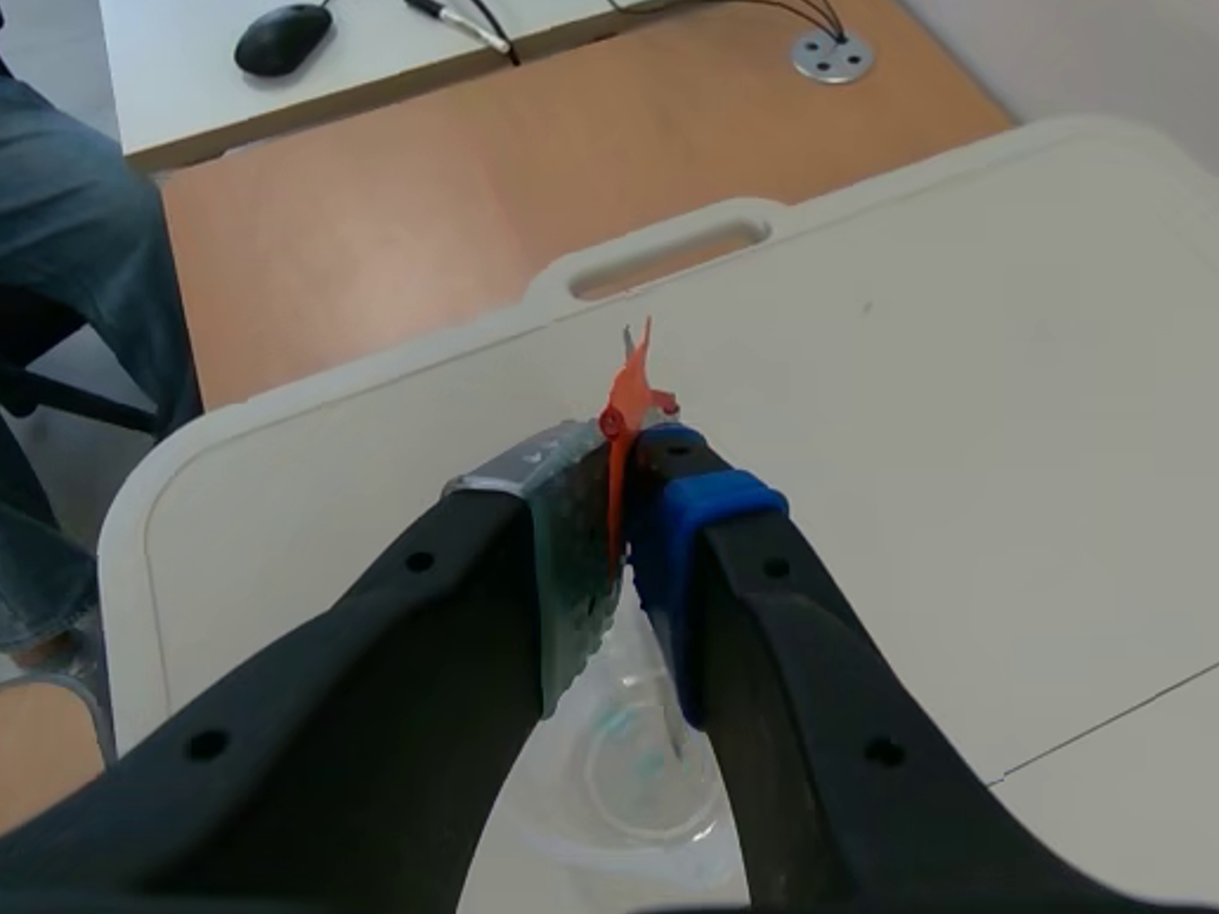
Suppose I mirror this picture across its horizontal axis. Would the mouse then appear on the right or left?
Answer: left
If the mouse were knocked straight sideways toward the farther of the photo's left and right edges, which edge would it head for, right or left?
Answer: right
